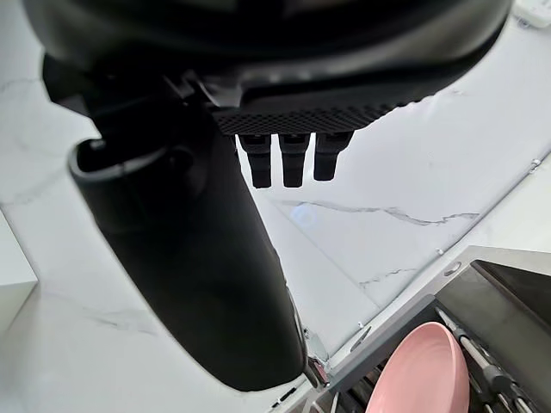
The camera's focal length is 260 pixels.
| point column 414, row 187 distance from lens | 509 mm |
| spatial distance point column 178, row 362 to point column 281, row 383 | 693 mm |
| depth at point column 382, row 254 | 519 mm |
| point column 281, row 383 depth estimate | 81 mm |
